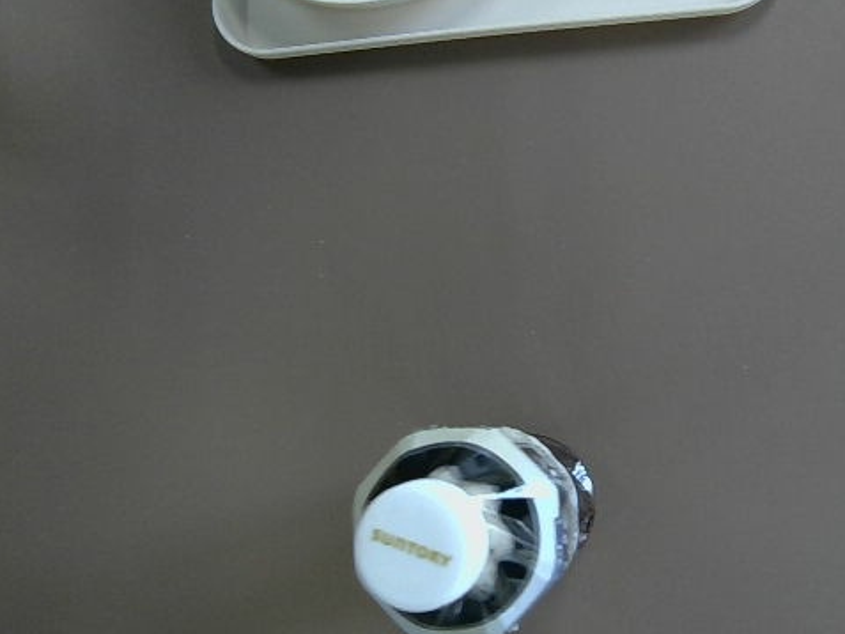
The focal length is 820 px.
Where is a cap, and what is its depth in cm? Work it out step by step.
Location: (420, 541)
Edges: (391, 604), (451, 483)
Size in pixels = sqrt((451 - 391)^2 + (604 - 483)^2) = 135 px
Physical size: about 3.2 cm
Depth = focal length * physical size / size in pixels = 820 * 3.2 / 135 = 19.4 cm
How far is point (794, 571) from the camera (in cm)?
37.3
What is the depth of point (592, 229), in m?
0.409
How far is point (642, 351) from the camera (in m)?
0.397
